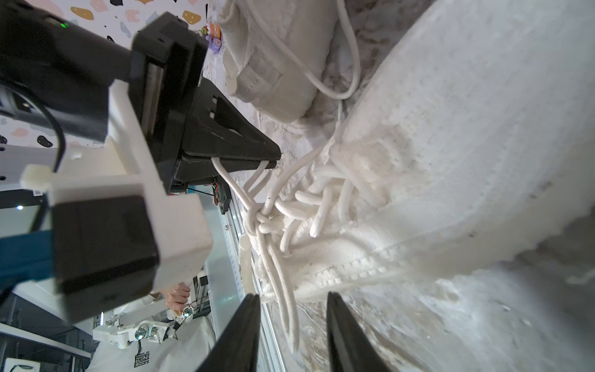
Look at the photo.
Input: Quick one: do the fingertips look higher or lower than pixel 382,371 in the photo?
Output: Higher
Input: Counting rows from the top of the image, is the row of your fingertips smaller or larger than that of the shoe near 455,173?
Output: Larger
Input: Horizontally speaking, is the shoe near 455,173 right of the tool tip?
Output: Yes
